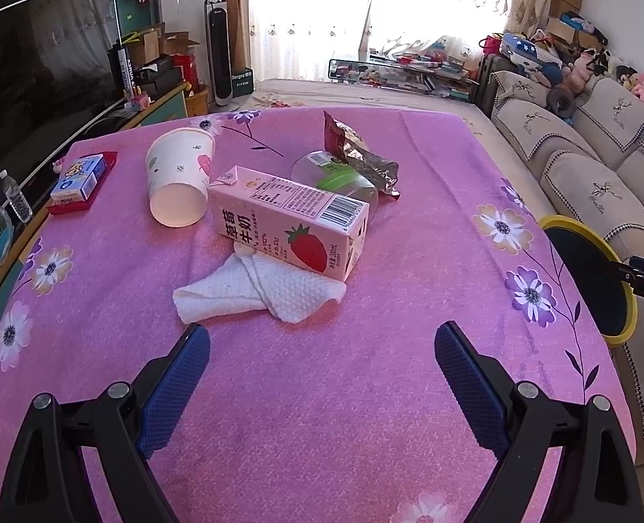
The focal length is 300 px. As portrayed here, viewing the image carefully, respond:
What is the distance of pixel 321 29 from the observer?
6.830 ft

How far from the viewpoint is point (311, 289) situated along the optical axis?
19.8cm

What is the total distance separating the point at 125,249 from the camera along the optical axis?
0.240 meters

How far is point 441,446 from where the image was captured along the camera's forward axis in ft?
0.505

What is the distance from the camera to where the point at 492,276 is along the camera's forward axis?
0.793 ft

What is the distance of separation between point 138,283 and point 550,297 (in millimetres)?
371

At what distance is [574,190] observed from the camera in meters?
0.996

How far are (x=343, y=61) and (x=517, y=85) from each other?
1427 mm

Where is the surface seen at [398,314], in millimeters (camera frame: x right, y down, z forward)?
(57, 39, 217)

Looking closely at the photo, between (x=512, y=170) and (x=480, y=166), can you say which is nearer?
(x=480, y=166)

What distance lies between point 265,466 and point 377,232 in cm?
20.8

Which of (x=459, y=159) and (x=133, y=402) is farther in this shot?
(x=459, y=159)

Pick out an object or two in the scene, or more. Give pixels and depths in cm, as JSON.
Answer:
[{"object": "pink strawberry milk carton", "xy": [291, 223], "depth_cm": 20.1}, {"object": "bin", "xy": [553, 220], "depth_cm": 37.2}, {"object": "small blue box", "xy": [77, 179], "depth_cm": 26.4}, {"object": "foil wrapper", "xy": [361, 153], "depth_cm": 25.7}, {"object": "tipped paper cup", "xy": [178, 179], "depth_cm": 22.6}, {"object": "green lid", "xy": [341, 181], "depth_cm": 23.6}]

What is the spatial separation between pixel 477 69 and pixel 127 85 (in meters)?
2.739

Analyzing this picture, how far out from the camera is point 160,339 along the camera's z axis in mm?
190

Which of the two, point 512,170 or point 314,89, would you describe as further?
point 314,89

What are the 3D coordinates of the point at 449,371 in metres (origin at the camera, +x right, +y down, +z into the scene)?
(0.045, 0.039, 0.096)

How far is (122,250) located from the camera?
0.239 m
